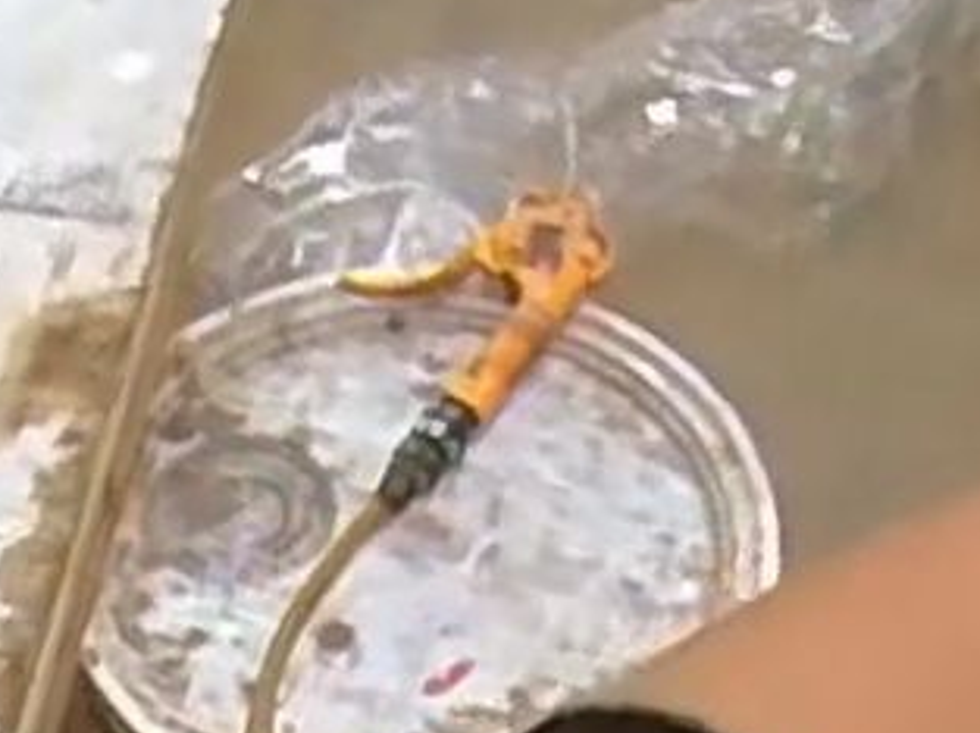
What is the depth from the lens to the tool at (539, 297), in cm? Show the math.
Edges: (581, 195), (383, 516)
Real span across the view ≈ 17.0 cm
Apparent span = √((581 − 383)² + (516 − 195)²) = 377 px
Focal length ≈ 2310 px
Distance = focal length × real span / apparent span = 2310 × 17.0 / 377 = 104.2 cm
